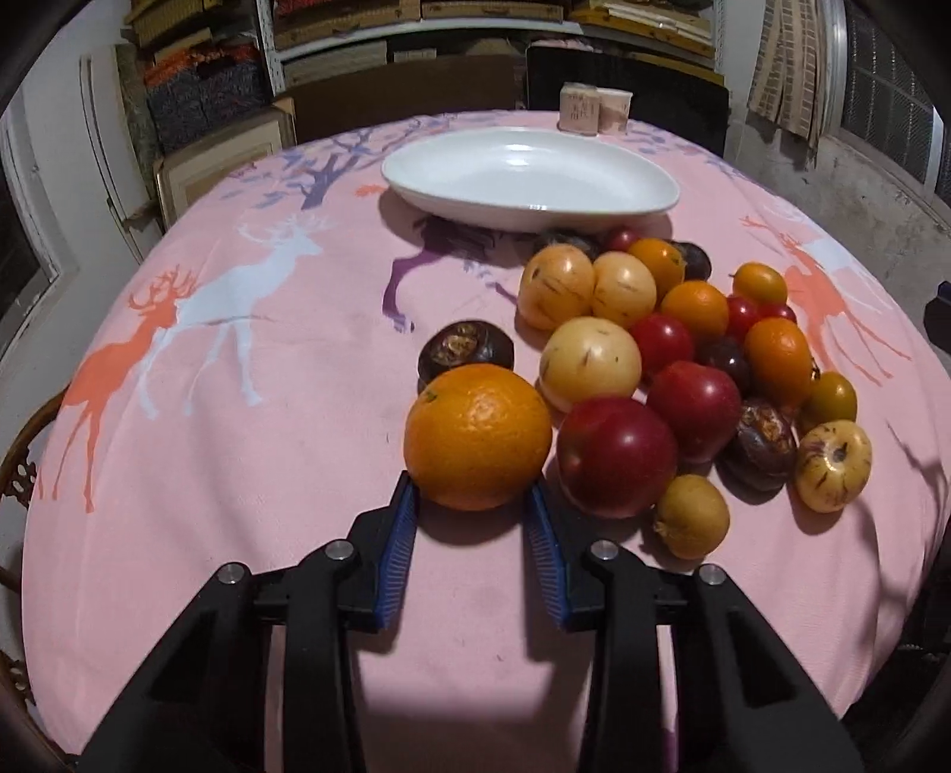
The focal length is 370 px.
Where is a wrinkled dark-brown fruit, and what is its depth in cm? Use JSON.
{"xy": [465, 351], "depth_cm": 14.2}
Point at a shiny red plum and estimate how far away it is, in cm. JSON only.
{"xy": [616, 455], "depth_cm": 9.8}
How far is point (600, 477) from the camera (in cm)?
9.9
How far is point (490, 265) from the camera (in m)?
0.21
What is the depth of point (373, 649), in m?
0.09
